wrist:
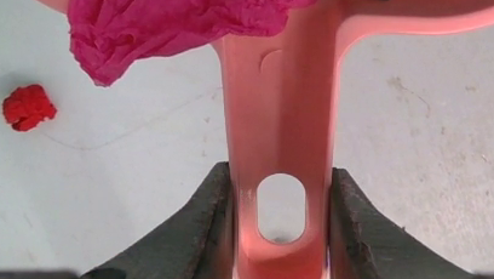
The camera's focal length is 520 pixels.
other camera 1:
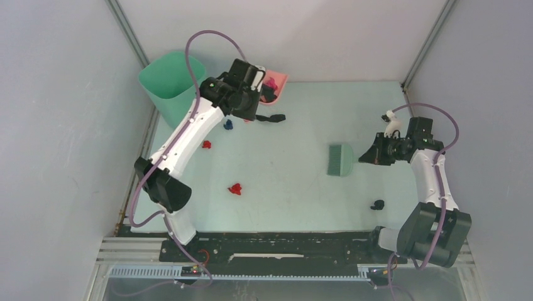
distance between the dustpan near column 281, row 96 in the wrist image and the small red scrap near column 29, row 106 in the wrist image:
32.6 cm
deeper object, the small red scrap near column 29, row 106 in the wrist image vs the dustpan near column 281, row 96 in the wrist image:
the small red scrap
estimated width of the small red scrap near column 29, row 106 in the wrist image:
3.4 cm
